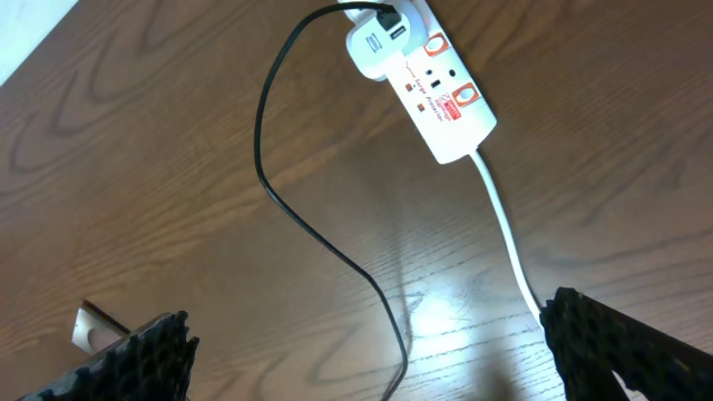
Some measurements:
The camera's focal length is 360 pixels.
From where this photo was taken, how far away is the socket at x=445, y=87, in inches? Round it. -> 13in
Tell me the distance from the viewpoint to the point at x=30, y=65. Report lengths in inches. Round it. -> 20in
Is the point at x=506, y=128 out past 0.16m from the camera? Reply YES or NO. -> YES
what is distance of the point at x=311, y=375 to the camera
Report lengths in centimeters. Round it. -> 46cm
